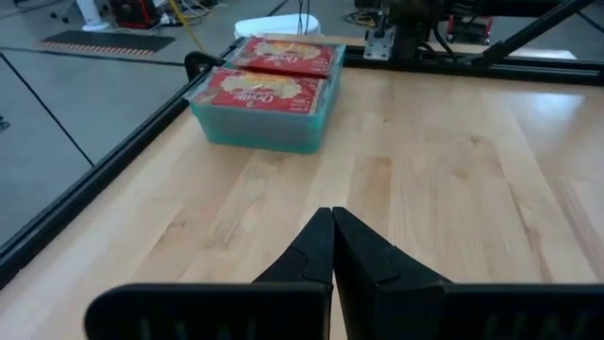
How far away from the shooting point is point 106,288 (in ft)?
0.918

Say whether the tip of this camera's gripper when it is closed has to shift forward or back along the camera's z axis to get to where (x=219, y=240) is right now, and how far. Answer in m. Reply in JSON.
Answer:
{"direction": "forward", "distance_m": 0.209}

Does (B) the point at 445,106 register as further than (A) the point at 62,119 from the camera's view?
No

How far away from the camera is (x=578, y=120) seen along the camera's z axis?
0.464 m

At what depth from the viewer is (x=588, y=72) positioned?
545 millimetres

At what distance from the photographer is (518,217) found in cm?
33.0

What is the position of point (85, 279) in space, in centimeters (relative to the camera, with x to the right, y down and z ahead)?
(-20.9, 10.1, 28.8)

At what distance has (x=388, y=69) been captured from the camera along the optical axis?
0.614 meters

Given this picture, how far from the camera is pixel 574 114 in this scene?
18.73 inches

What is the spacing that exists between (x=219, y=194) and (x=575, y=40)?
377.6cm

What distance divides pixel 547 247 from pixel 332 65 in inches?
14.53

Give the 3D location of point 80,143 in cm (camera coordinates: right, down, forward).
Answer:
(-142.4, -19.2, 192.3)

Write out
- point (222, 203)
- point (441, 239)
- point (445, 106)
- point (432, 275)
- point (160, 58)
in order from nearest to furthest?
point (432, 275) → point (441, 239) → point (222, 203) → point (445, 106) → point (160, 58)

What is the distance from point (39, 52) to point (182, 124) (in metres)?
3.707

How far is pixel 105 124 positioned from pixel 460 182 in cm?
233.8

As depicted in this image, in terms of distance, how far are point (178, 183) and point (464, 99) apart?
1.559 feet

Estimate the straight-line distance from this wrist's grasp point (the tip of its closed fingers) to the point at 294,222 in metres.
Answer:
0.229

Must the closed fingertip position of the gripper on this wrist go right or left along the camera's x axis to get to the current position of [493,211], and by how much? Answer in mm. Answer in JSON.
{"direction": "right", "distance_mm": 200}

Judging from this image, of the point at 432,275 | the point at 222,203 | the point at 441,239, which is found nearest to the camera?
the point at 432,275

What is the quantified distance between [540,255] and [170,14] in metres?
4.269

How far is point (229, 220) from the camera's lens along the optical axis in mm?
338

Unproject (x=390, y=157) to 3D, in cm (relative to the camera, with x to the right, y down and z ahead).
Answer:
(11.6, -2.2, 41.3)

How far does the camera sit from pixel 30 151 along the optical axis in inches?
75.91

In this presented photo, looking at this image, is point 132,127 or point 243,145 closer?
point 243,145

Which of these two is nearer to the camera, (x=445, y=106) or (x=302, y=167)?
(x=302, y=167)

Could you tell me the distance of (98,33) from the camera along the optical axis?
342.9 cm

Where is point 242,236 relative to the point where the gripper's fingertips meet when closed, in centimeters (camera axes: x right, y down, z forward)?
(-7.6, 4.8, 21.2)
